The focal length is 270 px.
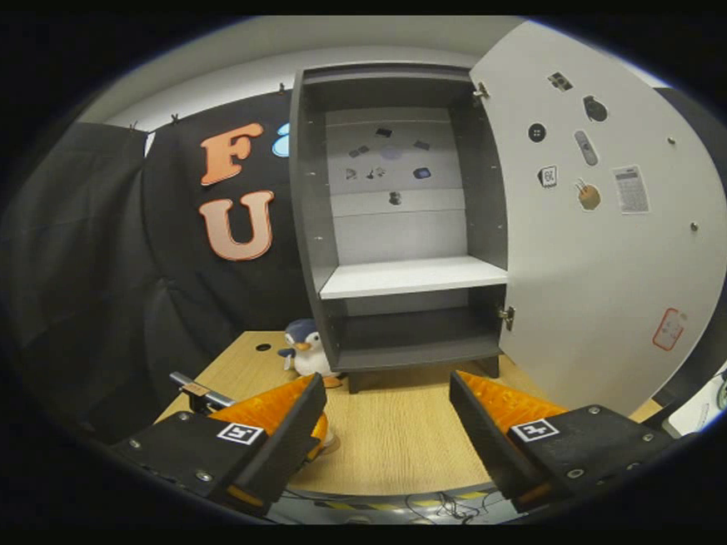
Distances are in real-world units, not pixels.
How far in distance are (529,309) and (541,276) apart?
8.7 cm

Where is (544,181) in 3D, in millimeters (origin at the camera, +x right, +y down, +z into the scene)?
(257, -152, 295)

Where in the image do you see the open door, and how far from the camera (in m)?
(598,262), 0.211 m

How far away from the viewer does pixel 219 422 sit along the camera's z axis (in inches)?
2.84

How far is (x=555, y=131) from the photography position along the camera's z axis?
232mm

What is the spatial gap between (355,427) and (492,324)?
44.4cm

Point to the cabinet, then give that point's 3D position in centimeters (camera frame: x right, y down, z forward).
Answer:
(307, 220), at (-10.8, -11.2, 49.3)

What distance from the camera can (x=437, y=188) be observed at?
75.9 cm

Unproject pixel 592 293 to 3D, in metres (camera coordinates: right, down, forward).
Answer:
(0.272, 0.027, 0.227)

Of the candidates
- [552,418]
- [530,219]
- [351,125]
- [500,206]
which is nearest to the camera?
[552,418]

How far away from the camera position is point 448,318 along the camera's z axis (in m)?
0.764

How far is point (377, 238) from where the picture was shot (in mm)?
798

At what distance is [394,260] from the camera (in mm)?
815

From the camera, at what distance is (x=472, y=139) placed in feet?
1.865

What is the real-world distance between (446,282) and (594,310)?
0.990 ft

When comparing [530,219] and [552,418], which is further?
[530,219]

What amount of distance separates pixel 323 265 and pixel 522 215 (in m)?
0.434

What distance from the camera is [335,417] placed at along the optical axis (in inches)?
19.65

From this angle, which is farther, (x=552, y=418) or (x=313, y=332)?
(x=313, y=332)
